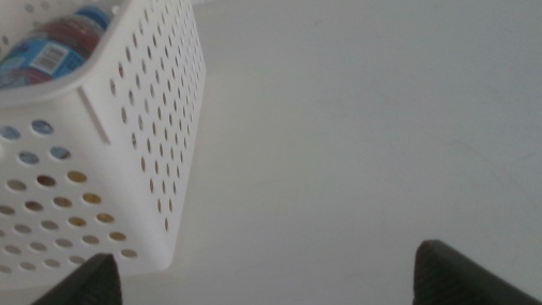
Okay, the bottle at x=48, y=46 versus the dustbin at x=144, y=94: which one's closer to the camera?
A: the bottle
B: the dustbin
B

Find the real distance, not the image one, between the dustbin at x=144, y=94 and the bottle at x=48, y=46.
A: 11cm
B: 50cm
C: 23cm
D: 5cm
A

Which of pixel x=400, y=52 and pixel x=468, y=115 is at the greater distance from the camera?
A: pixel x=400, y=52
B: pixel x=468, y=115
A

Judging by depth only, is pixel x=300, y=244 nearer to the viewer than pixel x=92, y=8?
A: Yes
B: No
A

